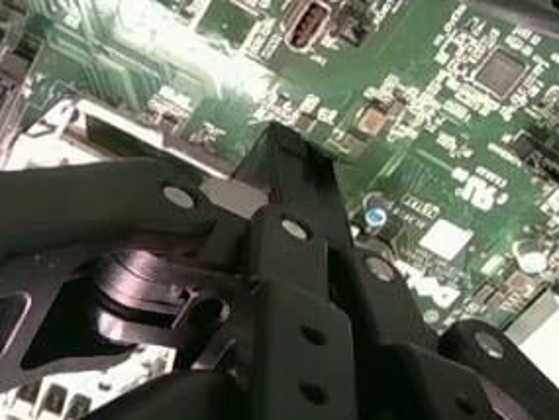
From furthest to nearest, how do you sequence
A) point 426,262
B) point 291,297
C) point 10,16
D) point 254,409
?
point 426,262
point 10,16
point 291,297
point 254,409

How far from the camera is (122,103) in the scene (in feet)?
0.740

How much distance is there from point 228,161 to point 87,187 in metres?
0.131

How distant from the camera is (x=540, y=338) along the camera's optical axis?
0.263 metres

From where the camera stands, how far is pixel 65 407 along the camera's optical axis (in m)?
0.285

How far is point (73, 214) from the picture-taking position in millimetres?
100

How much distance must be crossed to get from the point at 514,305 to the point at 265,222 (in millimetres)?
169

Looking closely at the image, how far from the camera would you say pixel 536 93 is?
22.9cm

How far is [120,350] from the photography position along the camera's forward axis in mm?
119

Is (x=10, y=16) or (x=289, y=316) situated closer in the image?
(x=289, y=316)

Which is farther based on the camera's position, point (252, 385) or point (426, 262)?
point (426, 262)

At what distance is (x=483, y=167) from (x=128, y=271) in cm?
15.6

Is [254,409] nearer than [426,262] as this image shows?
Yes

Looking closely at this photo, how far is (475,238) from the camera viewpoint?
10.01 inches

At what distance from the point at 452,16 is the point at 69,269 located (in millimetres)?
150

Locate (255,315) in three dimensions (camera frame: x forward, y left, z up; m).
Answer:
(0.098, 0.003, -0.013)

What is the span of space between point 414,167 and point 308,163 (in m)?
0.078

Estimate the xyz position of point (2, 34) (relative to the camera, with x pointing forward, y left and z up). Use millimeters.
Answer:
(211, 77, 49)

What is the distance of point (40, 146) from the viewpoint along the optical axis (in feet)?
0.748

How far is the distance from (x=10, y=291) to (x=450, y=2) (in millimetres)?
159

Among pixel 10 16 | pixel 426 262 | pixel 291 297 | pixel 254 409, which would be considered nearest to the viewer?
pixel 254 409

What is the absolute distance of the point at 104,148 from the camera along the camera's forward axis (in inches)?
9.17

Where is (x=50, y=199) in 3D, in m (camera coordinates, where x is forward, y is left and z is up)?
(0.100, 0.030, 0.001)
